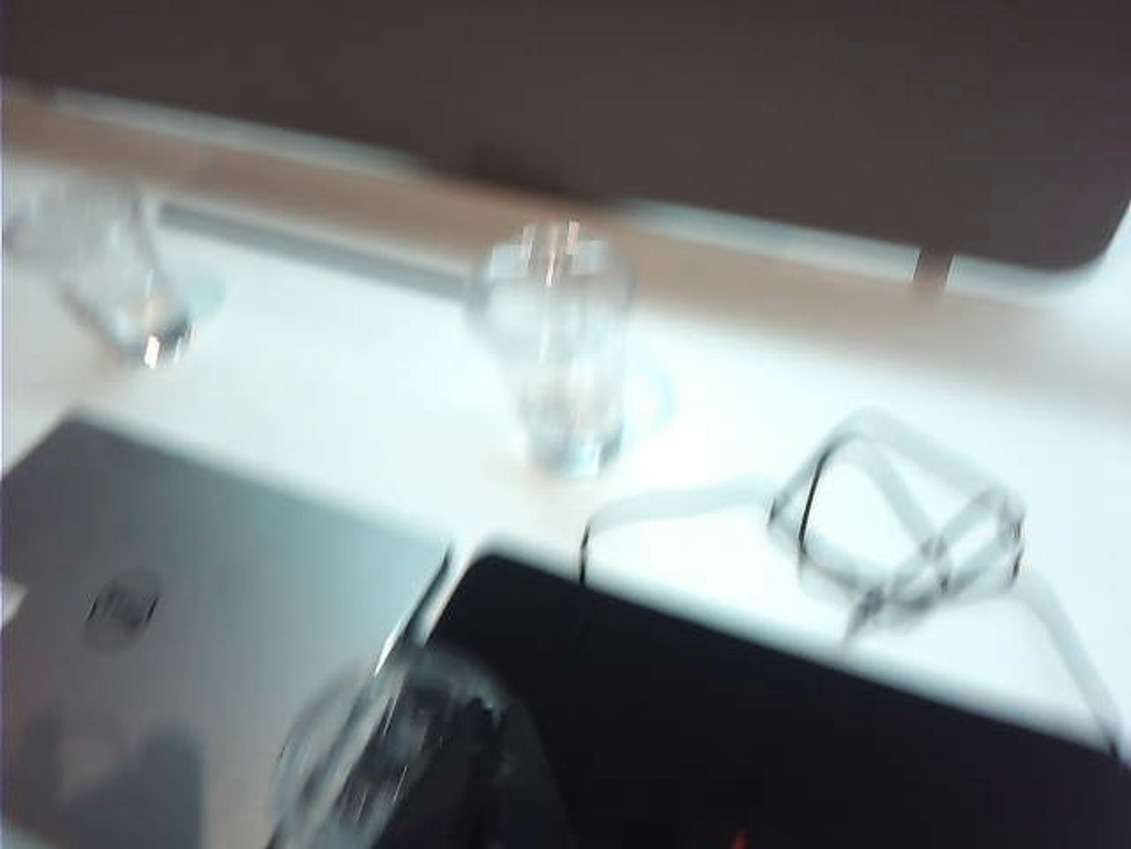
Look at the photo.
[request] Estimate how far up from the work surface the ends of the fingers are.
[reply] 0.330 m
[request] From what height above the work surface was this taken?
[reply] 0.426 m
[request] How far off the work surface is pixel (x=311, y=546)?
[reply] 0.020 m
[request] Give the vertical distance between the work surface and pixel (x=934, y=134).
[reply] 0.126 m
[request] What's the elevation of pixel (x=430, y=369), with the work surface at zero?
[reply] 0.000 m
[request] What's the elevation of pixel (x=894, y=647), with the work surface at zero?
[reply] 0.000 m
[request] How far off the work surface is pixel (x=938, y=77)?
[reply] 0.166 m
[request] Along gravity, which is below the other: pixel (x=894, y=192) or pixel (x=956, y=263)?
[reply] Pixel (x=956, y=263)
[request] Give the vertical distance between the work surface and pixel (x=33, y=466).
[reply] 0.020 m
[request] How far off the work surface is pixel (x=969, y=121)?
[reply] 0.139 m
